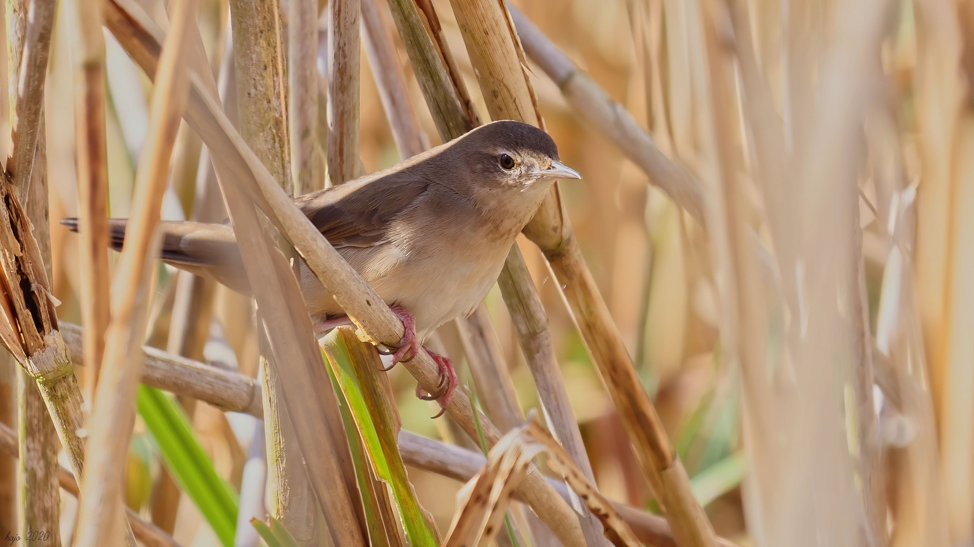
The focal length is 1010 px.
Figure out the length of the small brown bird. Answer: 13.0 centimeters
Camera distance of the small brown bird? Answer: 26.3 centimeters
